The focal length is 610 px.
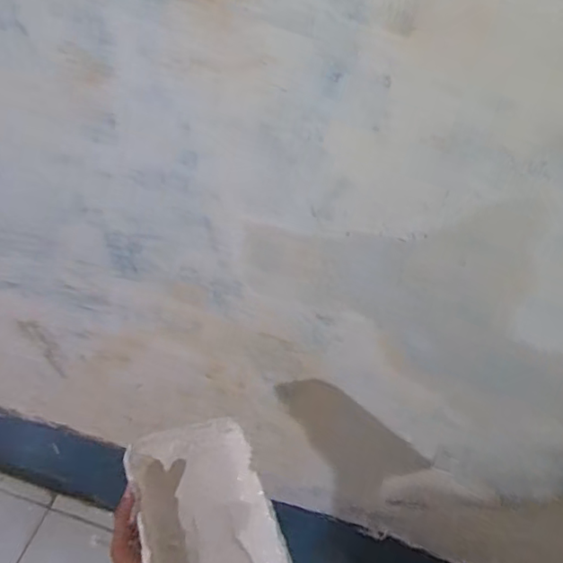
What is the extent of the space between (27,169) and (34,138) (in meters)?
0.051

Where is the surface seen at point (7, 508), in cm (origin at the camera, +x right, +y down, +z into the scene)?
(-75.7, 62.8, 167.5)

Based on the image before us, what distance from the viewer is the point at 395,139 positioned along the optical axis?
51.8 centimetres

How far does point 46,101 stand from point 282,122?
0.796 feet

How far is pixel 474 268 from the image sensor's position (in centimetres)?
58.0

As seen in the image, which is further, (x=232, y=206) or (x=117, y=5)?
(x=232, y=206)

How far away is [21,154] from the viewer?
0.672 meters

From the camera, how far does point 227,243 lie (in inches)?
26.80

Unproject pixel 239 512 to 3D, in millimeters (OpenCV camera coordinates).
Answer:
(-40, 218, 572)

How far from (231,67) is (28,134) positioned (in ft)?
0.849

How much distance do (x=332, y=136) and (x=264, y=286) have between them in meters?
0.228

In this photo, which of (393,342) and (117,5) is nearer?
(117,5)

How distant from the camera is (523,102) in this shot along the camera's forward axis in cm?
46.2

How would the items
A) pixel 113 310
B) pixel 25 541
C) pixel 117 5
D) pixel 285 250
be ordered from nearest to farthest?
1. pixel 117 5
2. pixel 285 250
3. pixel 113 310
4. pixel 25 541

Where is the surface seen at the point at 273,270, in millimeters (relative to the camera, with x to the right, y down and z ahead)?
(-9, -12, 687)

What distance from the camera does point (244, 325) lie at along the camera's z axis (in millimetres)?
774

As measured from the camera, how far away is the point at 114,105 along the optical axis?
58.3cm

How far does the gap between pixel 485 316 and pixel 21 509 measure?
1521 mm

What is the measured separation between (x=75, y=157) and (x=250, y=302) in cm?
25.2

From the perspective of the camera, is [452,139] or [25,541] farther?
[25,541]

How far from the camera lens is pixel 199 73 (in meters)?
0.533

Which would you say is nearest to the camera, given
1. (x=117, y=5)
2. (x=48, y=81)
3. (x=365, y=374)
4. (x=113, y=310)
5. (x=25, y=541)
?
(x=117, y=5)

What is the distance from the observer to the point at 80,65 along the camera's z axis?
55.9 centimetres
